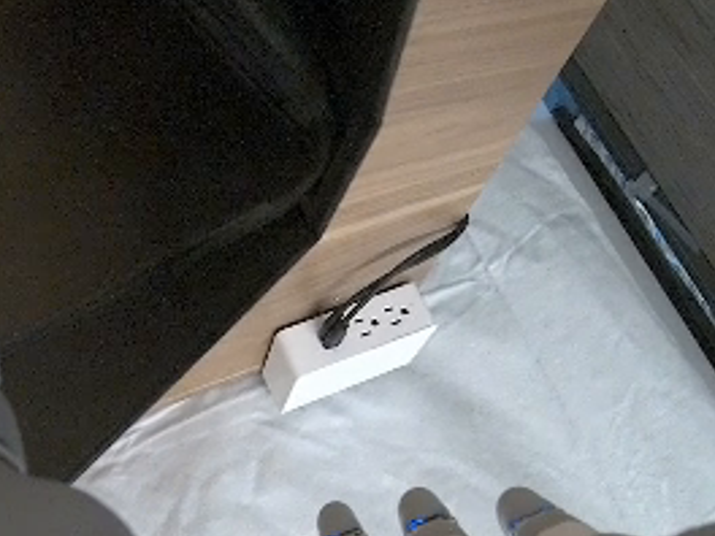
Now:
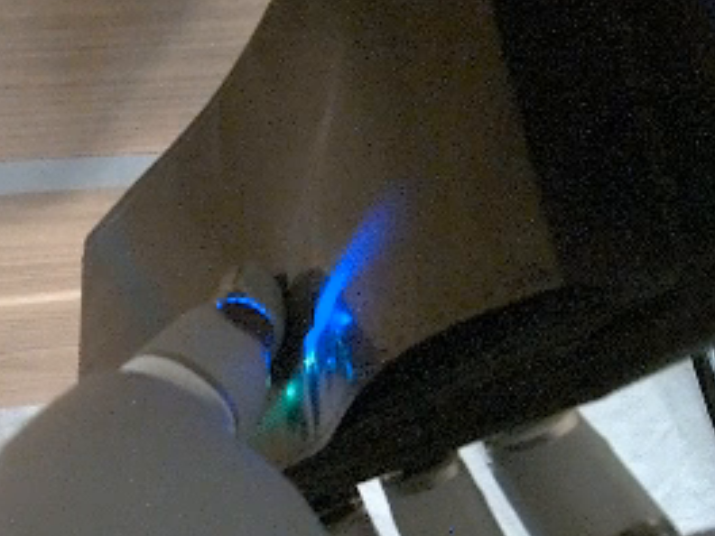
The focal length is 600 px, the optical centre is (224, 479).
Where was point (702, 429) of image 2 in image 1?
[658, 329]
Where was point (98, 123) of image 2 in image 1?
out of view
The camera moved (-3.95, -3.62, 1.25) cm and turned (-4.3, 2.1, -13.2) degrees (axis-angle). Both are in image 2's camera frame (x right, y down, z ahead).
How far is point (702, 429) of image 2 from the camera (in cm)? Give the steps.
Match in image 1: (658, 329)
Lens distortion: small, but non-square pixels can throw off triangulation
Depth by eye ≈ 55.8 cm
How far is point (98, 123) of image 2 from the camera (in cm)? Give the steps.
Match in image 1: out of view, so can't triangulate
Depth by eye ≈ 22.2 cm
